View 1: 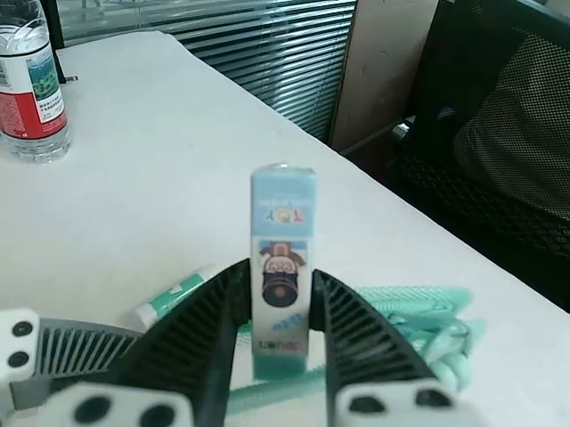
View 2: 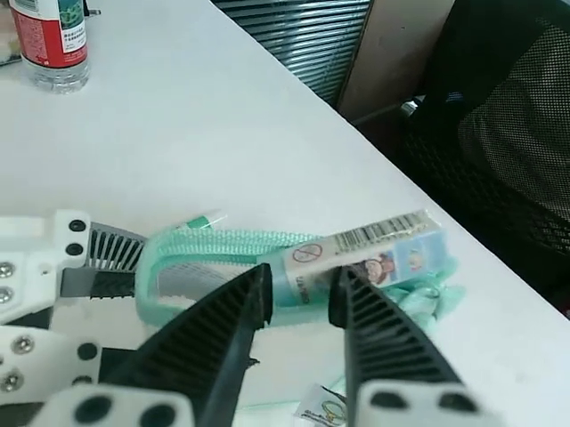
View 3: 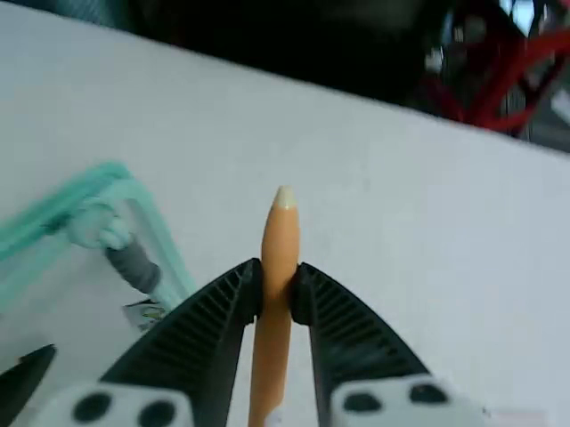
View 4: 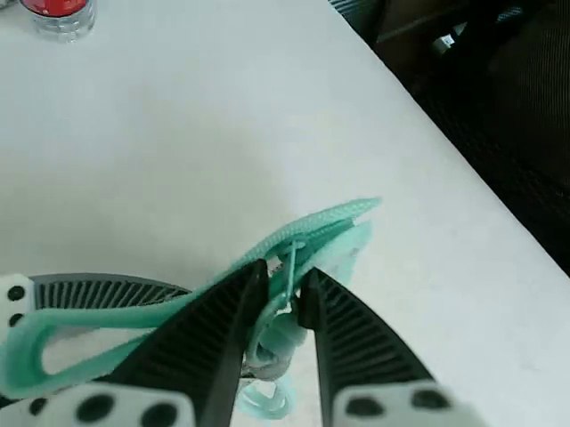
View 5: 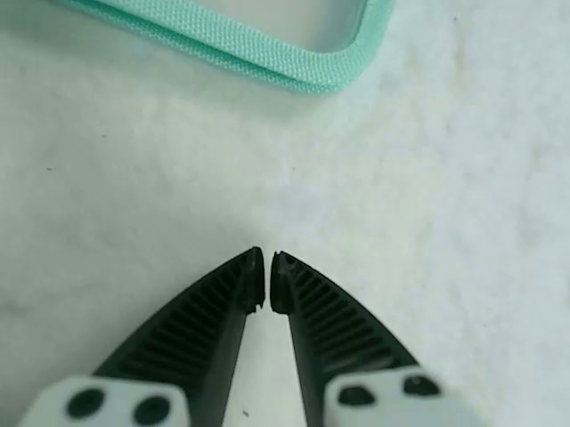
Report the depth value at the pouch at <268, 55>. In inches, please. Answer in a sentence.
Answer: That's 6.5 inches.
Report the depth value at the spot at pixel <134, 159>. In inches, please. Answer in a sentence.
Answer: It's 6.3 inches away.
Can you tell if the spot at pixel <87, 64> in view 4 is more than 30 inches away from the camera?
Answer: no
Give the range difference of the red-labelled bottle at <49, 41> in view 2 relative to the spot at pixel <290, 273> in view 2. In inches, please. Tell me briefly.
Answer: Just about 11.3 inches.
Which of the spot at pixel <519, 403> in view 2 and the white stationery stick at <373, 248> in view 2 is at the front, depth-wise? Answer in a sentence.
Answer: That's the white stationery stick at <373, 248> in view 2.
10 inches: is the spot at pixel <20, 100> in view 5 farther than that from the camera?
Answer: no
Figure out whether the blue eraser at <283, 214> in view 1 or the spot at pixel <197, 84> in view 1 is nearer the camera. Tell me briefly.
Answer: The blue eraser at <283, 214> in view 1, it seems.
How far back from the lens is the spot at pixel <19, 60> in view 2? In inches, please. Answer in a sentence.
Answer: It's 18.4 inches away.
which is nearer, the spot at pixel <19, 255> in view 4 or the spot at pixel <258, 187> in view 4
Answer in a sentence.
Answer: The spot at pixel <19, 255> in view 4 is closest.
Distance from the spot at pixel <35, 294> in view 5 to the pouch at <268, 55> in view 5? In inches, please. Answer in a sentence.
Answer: I get 5.0 inches.
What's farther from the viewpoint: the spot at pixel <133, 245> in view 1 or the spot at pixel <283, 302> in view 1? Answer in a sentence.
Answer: The spot at pixel <133, 245> in view 1 is farther.
